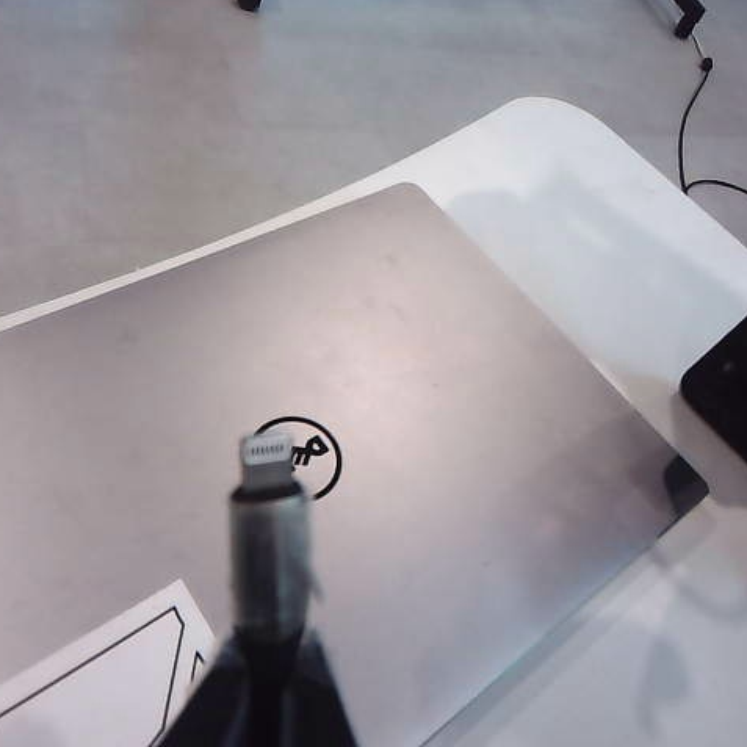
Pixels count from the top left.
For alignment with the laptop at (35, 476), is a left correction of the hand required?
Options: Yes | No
Yes
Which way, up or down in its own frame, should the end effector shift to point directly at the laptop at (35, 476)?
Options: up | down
down
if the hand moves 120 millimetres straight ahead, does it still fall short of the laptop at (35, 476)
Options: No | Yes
Yes
